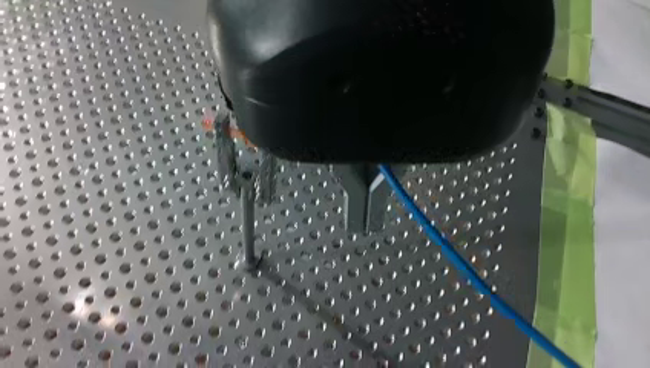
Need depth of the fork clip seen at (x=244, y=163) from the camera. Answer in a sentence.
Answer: It's roughly 26.6cm from the lens.
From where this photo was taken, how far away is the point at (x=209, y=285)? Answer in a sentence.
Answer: The point at (x=209, y=285) sits about 34.8cm away.
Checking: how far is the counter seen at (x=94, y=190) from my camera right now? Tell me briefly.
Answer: Close to 37.5cm.
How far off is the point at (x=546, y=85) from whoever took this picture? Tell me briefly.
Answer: Approximately 51.5cm.
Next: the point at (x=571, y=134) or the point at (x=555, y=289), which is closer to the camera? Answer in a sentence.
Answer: The point at (x=555, y=289) is the nearer one.
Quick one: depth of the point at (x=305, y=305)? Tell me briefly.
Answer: Roughly 35.1cm from the viewpoint.
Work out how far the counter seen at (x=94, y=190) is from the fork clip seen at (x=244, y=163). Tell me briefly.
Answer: Estimated: 17.8cm.
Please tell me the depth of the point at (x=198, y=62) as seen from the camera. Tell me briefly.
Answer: Around 46.1cm.
